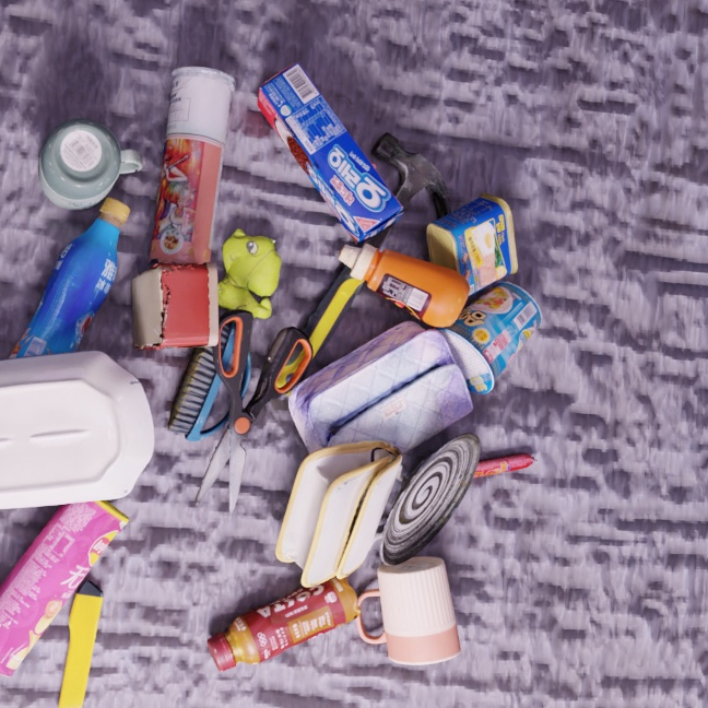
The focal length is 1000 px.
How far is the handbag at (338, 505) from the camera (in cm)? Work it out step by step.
Edge pixels: (363, 441), (303, 587)
Real span across the view: about 17.6 cm
Span in pixels = sqrt((363 - 303)^2 + (587 - 441)^2) = 158 px
Distance from the camera = focal length * real span / span in pixels = 1000 * 17.6 / 158 = 111.4 cm
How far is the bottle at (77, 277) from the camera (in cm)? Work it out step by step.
Edge pixels: (117, 199), (39, 356)
Real span across the view: about 19.0 cm
Span in pixels = sqrt((117 - 39)^2 + (356 - 199)^2) = 175 px
Distance from the camera = focal length * real span / span in pixels = 1000 * 19.0 / 175 = 108.6 cm
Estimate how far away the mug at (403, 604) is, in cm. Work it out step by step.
Edge pixels: (416, 556), (416, 666)
Real span across the view: about 12.8 cm
Span in pixels = 666 - 556 = 110 px
Distance from the camera = focal length * real span / span in pixels = 1000 * 12.8 / 110 = 116.4 cm
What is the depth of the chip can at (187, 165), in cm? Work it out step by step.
Edge pixels: (205, 67), (180, 264)
Real span across the view: about 21.9 cm
Span in pixels = sqrt((205 - 180)^2 + (264 - 67)^2) = 199 px
Distance from the camera = focal length * real span / span in pixels = 1000 * 21.9 / 199 = 110.1 cm
